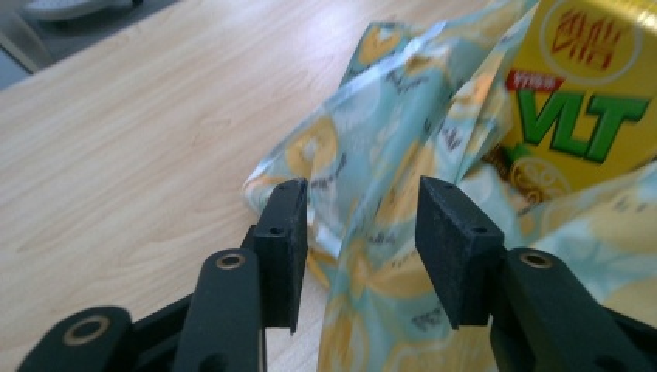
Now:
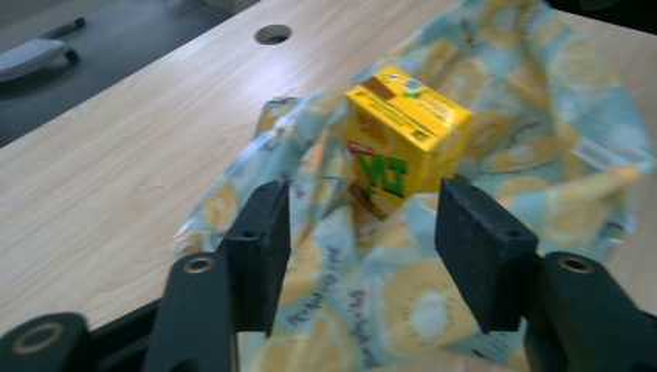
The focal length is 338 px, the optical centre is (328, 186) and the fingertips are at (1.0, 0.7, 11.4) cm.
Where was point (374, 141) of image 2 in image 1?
[573, 66]
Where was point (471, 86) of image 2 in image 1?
out of view
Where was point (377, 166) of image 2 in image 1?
[554, 112]
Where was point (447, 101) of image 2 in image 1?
out of view
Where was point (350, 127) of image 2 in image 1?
[531, 45]
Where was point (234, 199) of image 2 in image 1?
[334, 139]
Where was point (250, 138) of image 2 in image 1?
[339, 72]
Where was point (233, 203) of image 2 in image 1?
[331, 145]
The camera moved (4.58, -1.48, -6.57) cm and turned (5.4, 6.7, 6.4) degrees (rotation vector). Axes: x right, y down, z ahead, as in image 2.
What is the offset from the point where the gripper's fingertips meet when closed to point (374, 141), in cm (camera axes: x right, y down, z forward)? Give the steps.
Match in image 1: (573, 66)
Lens distortion: small
Corrected for the turn = (573, 66) rotated by (-5.4, -6.7, -6.4) degrees = (500, 86)
Disparity in x = 500 - 374 = 126 px
Pixels from centre = 500 - 328 = 172 px
Depth = (focal length * move right - pixels from centre * move ahead) / disparity = (338 * 4.58 - 172 * (-6.57)) / 126 = (1548.04 - (-1130.04)) / 126 = 2678.08 / 126 = 21.3 cm
Right of the camera = (x - centre x) * depth / focal length = (374 - 328) * 21.3 / 338 = 2.9 cm
Down from the camera = (y - centre y) * depth / focal length = (141 - 186) * 21.3 / 338 = -2.8 cm
Offset = (right, down, depth) - fingertips = (2.9, -2.8, 21.3) - (1.0, 0.7, 11.4) = (1.9, -3.5, 9.9) cm
Would closing now pinch that exact spot? no
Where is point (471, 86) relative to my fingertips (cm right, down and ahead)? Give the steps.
Match in image 1: out of view, so can't triangulate
Depth: about 25.9 cm
Right of the camera: about 11.1 cm
Down from the camera: about -7.8 cm
Offset = (right, down, depth) - fingertips = (11.1, -7.8, 25.9) - (1.0, 0.7, 11.4) = (10.1, -8.5, 14.5) cm
Would closing now pinch that exact spot? no
